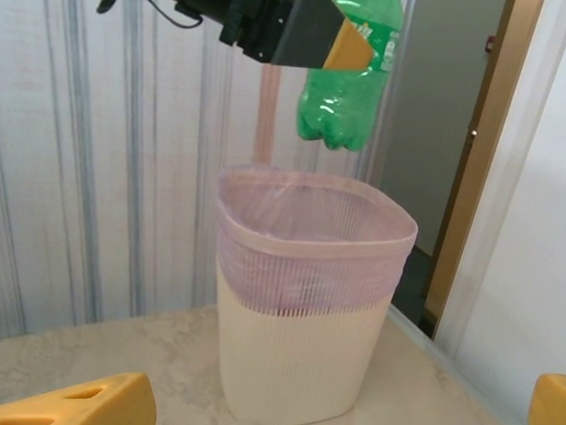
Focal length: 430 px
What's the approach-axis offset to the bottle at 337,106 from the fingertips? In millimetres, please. 271 millimetres.
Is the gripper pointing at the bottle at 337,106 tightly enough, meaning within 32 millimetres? Yes.
